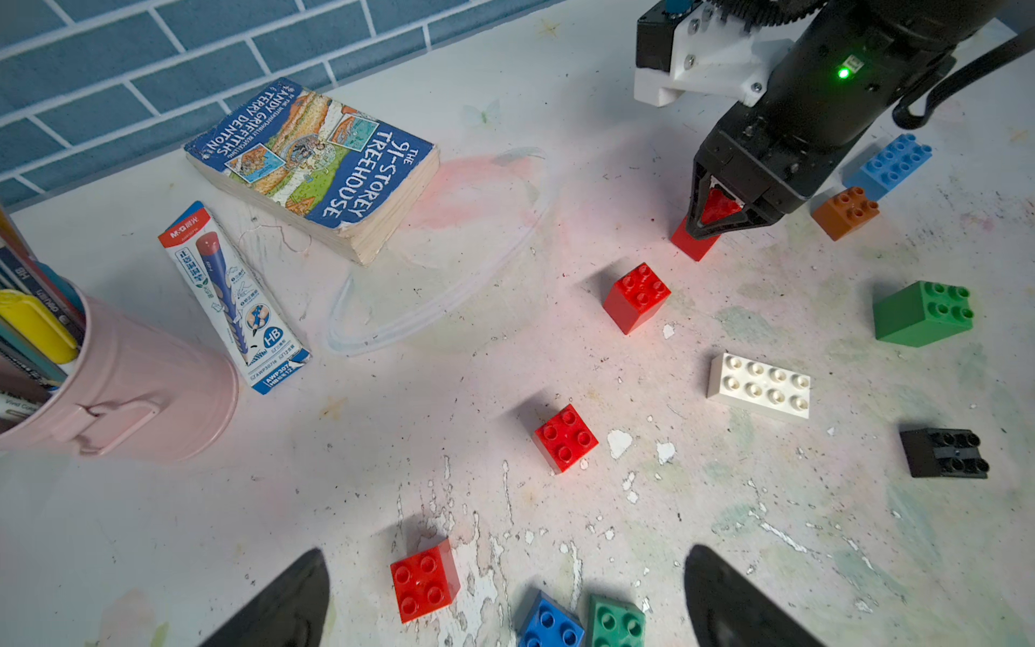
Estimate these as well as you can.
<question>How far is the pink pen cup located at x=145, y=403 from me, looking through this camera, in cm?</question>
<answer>Approx. 22.1 centimeters.</answer>
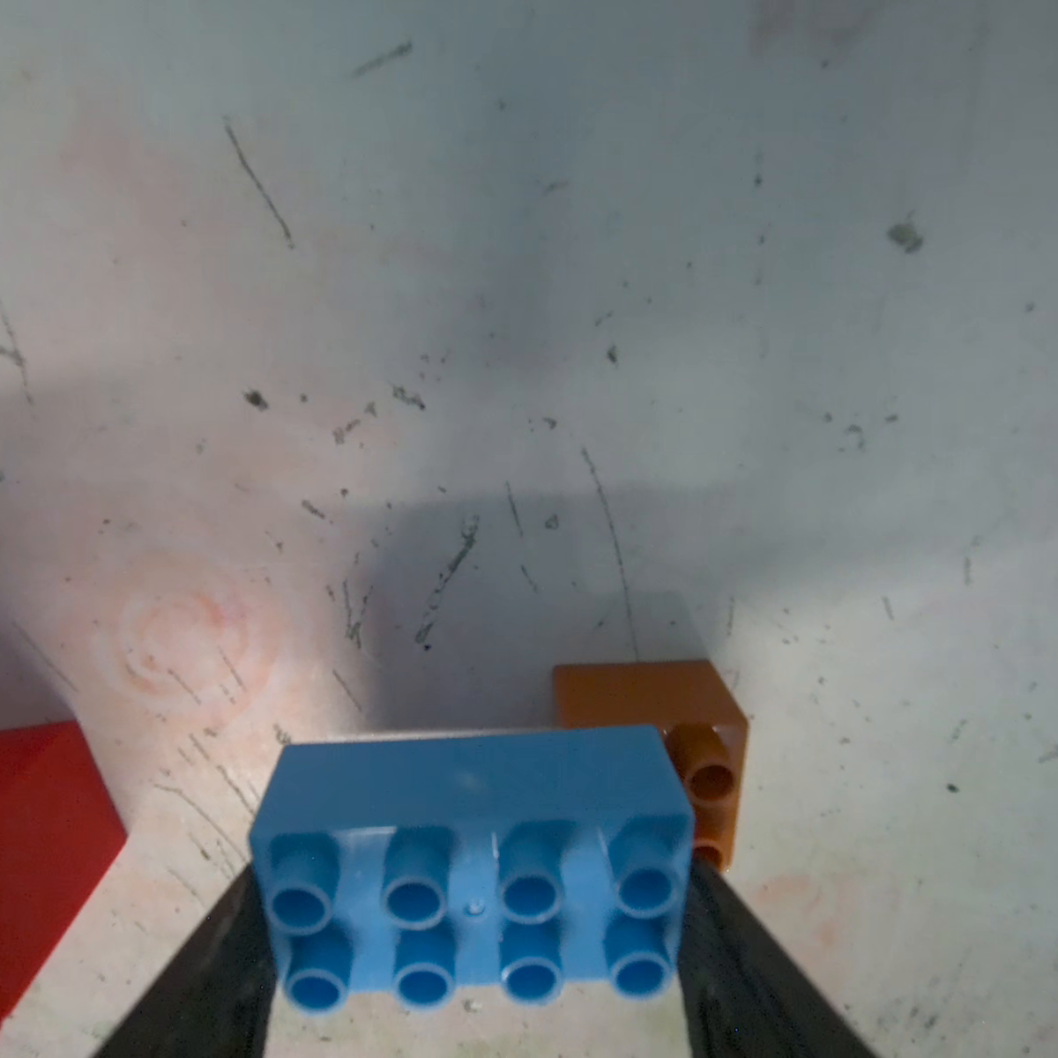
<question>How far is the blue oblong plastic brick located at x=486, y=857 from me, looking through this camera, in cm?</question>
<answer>Approx. 8.2 centimeters.</answer>
